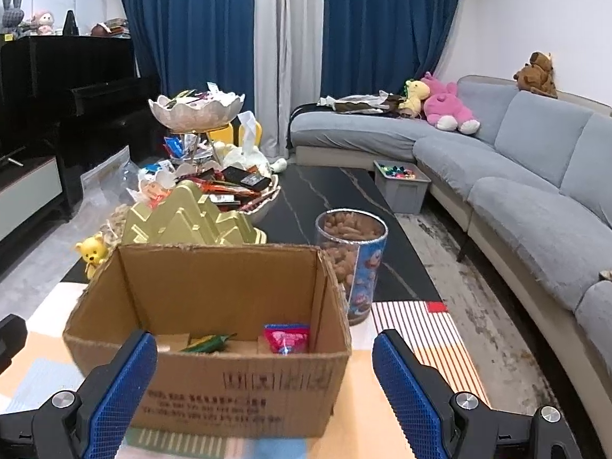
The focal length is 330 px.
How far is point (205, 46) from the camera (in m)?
2.25
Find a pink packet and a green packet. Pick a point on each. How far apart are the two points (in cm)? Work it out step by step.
Pink packet: at (287, 338), depth ≈ 37.0 cm
Green packet: at (210, 343), depth ≈ 36.5 cm
Gap across the image ≈ 9.0 cm
Depth gap = 37.0 − 36.5 = 0.5 cm
Distance = √(gap across the image² + depth gap²) = √(9.0² + 0.5²) = 9.0 cm
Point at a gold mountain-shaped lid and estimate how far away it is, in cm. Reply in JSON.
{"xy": [186, 220], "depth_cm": 39.1}
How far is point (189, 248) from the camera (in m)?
0.35
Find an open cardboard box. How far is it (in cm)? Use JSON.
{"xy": [239, 386], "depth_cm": 24.0}
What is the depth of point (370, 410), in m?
0.33
